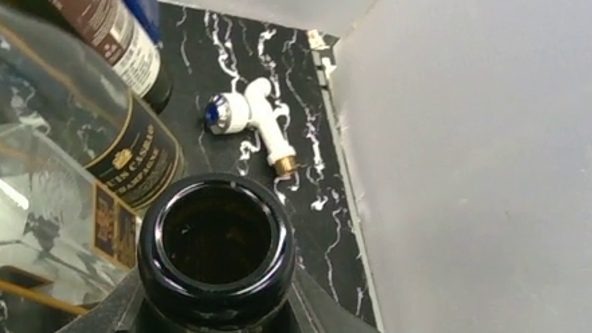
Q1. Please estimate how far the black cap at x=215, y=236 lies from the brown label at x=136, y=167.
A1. roughly 27.9 centimeters

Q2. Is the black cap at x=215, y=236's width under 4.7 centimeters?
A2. yep

